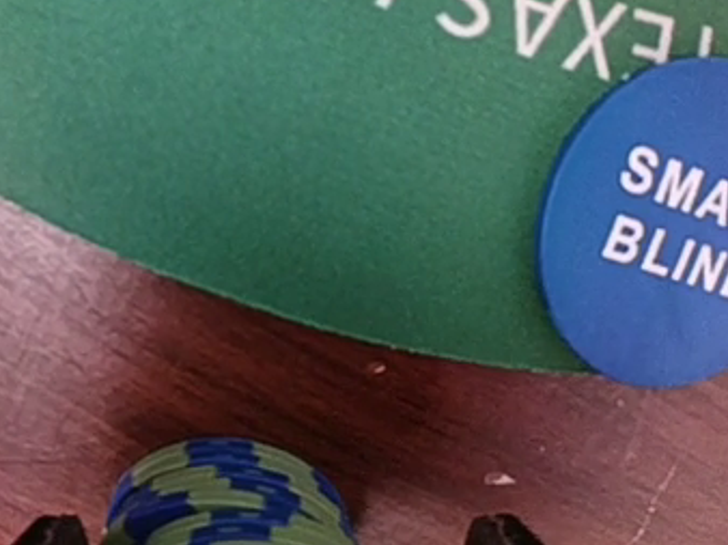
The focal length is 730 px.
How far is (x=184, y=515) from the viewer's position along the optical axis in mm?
90

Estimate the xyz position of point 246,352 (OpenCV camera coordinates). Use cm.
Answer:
(-1.7, 1.2, 10.4)

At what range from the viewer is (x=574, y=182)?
0.09 meters

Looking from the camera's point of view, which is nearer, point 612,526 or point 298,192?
point 298,192

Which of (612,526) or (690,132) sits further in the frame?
(612,526)

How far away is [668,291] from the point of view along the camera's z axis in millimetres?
100

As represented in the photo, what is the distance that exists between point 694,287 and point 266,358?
6.3 cm

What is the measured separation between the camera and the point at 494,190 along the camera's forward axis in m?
0.10

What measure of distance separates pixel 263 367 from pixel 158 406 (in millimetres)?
18

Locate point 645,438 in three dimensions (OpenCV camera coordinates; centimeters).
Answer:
(4.8, 2.9, 11.7)

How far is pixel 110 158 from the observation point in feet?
0.29

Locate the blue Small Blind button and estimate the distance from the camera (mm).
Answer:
(681,222), 96 mm

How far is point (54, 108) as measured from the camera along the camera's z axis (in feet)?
0.28

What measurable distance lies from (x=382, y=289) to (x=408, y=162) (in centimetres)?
1.8

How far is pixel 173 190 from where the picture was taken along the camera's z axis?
92 millimetres

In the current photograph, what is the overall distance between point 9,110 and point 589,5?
0.255 feet

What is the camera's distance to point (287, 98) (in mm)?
89
